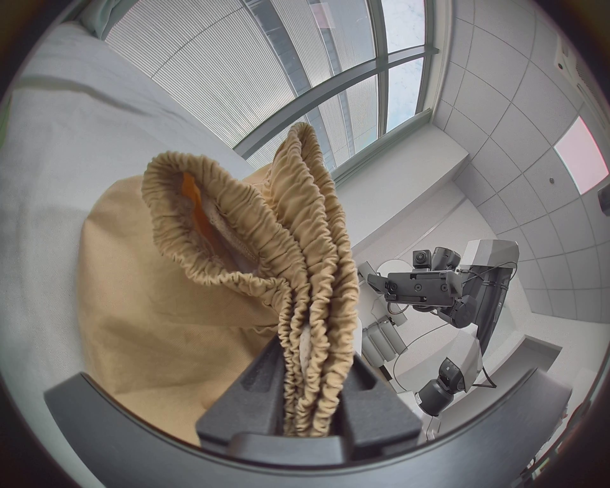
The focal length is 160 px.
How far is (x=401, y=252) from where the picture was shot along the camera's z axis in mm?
2388

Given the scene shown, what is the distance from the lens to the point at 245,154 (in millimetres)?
1165

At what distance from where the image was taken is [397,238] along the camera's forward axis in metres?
2.428

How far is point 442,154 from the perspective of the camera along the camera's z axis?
1662 mm

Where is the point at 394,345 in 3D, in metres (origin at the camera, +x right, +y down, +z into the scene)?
(1.301, 1.470, 1.960)

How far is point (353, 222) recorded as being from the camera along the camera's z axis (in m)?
1.967

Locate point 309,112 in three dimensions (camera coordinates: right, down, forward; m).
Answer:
(0.044, -1.116, 1.167)

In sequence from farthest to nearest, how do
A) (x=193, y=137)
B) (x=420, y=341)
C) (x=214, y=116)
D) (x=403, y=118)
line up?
1. (x=420, y=341)
2. (x=403, y=118)
3. (x=214, y=116)
4. (x=193, y=137)

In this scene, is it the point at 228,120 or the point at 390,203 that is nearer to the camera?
the point at 228,120

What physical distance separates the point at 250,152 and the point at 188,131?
2.491ft

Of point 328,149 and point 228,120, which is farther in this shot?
point 328,149

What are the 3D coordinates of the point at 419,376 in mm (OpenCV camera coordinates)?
(1945, 2240, 1929)

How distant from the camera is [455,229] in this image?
6.954 feet

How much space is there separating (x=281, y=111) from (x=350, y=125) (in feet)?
2.767

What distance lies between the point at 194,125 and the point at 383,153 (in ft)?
7.108

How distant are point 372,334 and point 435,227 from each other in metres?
1.947

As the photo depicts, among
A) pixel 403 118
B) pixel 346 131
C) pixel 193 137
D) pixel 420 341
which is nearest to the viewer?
pixel 193 137

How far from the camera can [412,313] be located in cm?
215.2

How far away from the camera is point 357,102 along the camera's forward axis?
1300 millimetres

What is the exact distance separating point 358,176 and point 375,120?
0.762m

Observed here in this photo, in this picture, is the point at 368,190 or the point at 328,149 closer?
the point at 328,149

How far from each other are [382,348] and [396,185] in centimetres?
226.2

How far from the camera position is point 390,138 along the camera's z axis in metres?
1.772
